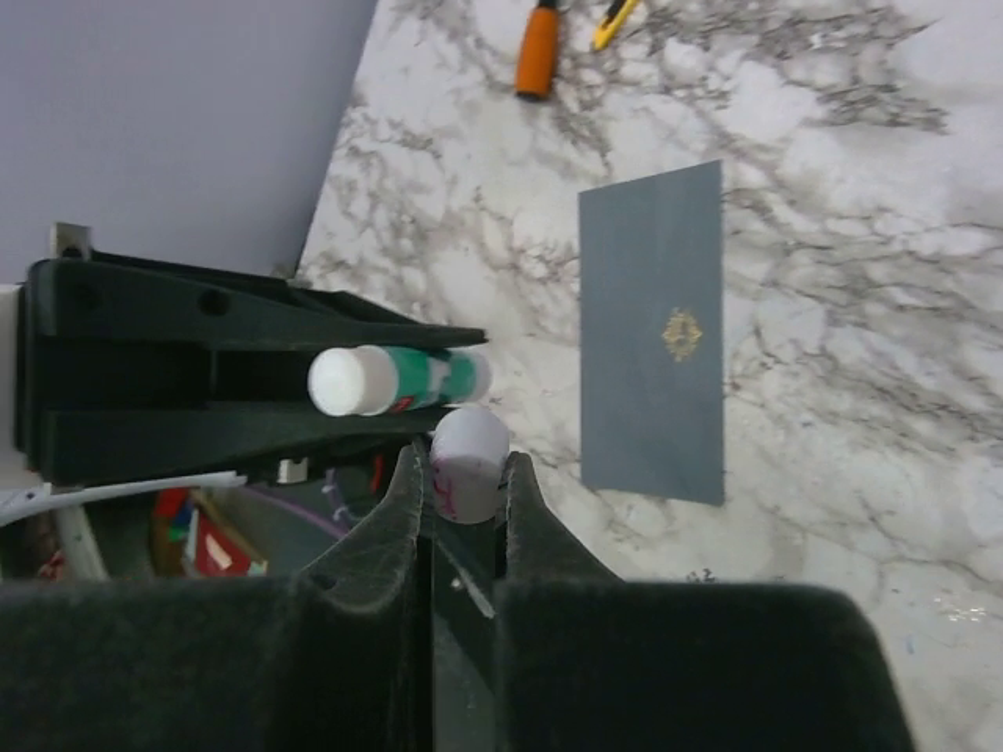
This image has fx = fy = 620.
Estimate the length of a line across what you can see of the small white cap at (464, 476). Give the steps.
Physical size ~ 2.9 cm
Opposite edges: (457, 521), (477, 406)
Size in pixels = sqrt((477 - 457)**2 + (521 - 406)**2) = 117 px
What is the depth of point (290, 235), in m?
0.780
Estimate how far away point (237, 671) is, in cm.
3.5
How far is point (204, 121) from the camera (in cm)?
64.3
